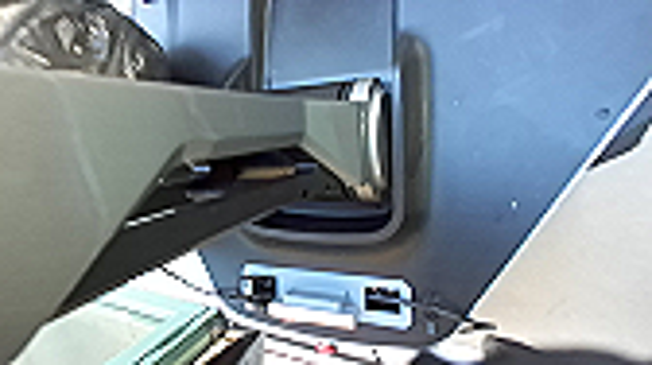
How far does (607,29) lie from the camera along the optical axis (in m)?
0.32

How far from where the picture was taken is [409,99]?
0.37 metres

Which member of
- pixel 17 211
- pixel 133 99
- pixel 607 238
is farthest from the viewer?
pixel 607 238

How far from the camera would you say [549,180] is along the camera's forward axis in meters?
0.34

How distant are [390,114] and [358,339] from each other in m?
0.26

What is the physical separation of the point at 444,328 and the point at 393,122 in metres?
0.23

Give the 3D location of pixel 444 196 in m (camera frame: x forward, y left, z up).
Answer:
(0.366, -0.124, -0.014)

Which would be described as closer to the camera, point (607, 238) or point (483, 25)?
point (483, 25)

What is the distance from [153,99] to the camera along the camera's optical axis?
13.0 cm

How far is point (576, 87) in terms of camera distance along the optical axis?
32.9 centimetres

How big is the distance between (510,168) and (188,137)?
31.3 centimetres

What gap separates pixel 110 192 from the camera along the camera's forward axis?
11.8cm

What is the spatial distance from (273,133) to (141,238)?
9.9cm

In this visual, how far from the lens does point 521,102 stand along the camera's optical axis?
345 mm

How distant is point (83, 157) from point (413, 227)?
32.2 centimetres

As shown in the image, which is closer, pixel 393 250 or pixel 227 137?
pixel 227 137

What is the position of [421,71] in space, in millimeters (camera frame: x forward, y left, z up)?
(374, -102, 118)

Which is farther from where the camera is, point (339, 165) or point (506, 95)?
point (506, 95)

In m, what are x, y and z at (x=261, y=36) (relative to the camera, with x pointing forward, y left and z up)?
(0.511, 0.092, 0.213)

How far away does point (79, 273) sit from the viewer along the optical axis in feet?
0.36

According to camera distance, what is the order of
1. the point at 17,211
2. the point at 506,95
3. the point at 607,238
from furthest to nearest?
1. the point at 607,238
2. the point at 506,95
3. the point at 17,211

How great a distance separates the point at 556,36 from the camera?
0.34 metres

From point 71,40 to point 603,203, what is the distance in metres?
0.74
